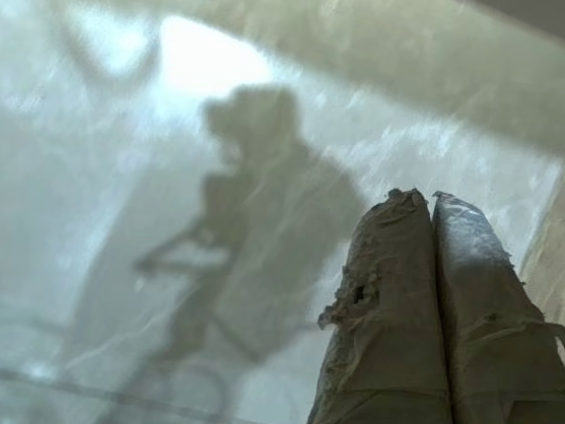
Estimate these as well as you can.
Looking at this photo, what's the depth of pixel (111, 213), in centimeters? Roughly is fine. 60 cm
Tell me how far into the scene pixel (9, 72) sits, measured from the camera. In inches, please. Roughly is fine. 22 in
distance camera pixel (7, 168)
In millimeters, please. 581 mm
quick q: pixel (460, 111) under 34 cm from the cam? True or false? False
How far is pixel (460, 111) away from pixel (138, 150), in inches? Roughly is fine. 11 in
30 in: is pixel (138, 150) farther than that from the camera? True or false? False
